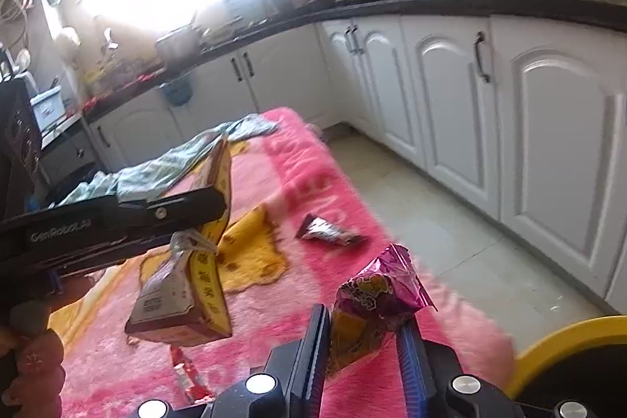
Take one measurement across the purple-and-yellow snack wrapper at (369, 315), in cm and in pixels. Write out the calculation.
Actual size: about 2.2 cm
Endpoints: (344, 283), (385, 335)
Size in the image = sqrt((385 - 344)^2 + (335 - 283)^2) = 66 px
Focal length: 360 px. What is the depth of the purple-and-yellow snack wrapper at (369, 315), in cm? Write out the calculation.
Distance = focal length * actual size / size in the image = 360 * 2.2 / 66 = 12.0 cm
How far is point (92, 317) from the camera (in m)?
0.356
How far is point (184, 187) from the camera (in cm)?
58.5
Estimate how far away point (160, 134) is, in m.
1.534
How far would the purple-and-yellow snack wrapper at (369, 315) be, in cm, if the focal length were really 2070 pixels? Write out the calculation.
Distance = focal length * actual size / size in the image = 2070 * 2.2 / 66 = 69.0 cm
